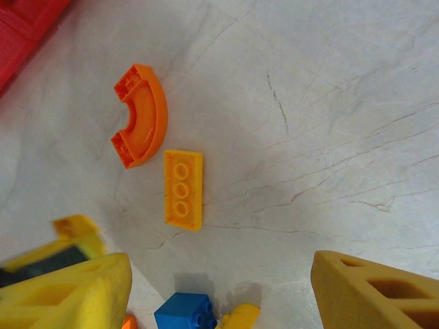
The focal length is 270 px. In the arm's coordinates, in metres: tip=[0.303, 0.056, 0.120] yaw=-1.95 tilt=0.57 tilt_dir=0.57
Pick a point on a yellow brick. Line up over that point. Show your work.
Yellow brick: at (237, 318)
Where the gripper would land: (292, 195)
Error right in the picture ≈ -0.037 m
Error up in the picture ≈ -0.099 m
Picture right, in the arm's axes = (cos(yaw), sin(yaw)) = (cos(-1.95), sin(-1.95)) = (-0.370, -0.929)
Picture up, in the arm's axes = (-sin(yaw), cos(yaw)) = (0.929, -0.370)
Move = error right × picture right + error up × picture up = -0.037 × (-0.370, -0.929) + (-0.099) × (0.929, -0.370) = (-0.078, 0.071) m
Target = tip + move = (0.303, 0.056) + (-0.078, 0.071) = (0.225, 0.127) m
Distance to move = √((-0.078)² + 0.071²) = 0.105 m
Already lined up (within 0.02 m)? 0.105 ≥ 0.02, so no
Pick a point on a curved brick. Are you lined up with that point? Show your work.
Curved brick: at (145, 114)
Where the gripper would land: (292, 195)
Error right in the picture ≈ -0.120 m
Error up in the picture ≈ 0.061 m
Picture right, in the arm's axes = (cos(yaw), sin(yaw)) = (cos(-1.95), sin(-1.95)) = (-0.370, -0.929)
Picture up, in the arm's axes = (-sin(yaw), cos(yaw)) = (0.929, -0.370)
Move = error right × picture right + error up × picture up = -0.120 × (-0.370, -0.929) + 0.061 × (0.929, -0.370) = (0.101, 0.089) m
Target = tip + move = (0.303, 0.056) + (0.101, 0.089) = (0.404, 0.145) m
Distance to move = √(0.101² + 0.089²) = 0.135 m
Lined up (within 0.02 m)? 0.135 ≥ 0.02, so no
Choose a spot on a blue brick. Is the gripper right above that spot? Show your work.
Blue brick: at (184, 315)
Where the gripper would land: (292, 195)
Error right in the picture ≈ -0.080 m
Error up in the picture ≈ -0.103 m
Picture right, in the arm's axes = (cos(yaw), sin(yaw)) = (cos(-1.95), sin(-1.95)) = (-0.370, -0.929)
Picture up, in the arm's axes = (-sin(yaw), cos(yaw)) = (0.929, -0.370)
Move = error right × picture right + error up × picture up = -0.080 × (-0.370, -0.929) + (-0.103) × (0.929, -0.370) = (-0.066, 0.112) m
Target = tip + move = (0.303, 0.056) + (-0.066, 0.112) = (0.237, 0.168) m
Distance to move = √((-0.066)² + 0.112²) = 0.130 m
Lined up (within 0.02 m)? 0.130 ≥ 0.02, so no
